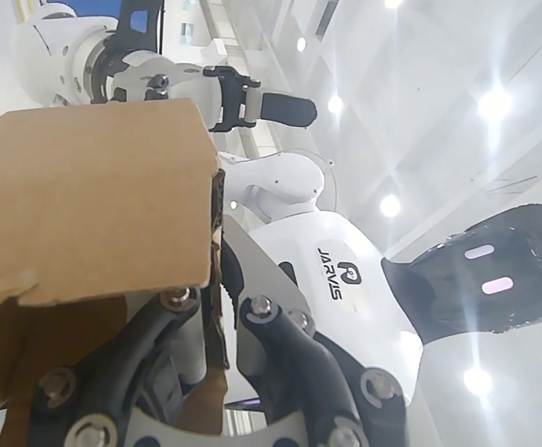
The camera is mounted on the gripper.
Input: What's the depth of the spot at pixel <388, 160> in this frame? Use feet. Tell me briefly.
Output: About 16.7 feet.
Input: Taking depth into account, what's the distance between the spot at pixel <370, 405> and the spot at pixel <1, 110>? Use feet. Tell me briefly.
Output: They're about 8.8 feet apart.
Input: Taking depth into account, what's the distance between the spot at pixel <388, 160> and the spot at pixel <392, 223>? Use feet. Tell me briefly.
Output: Approximately 3.0 feet.
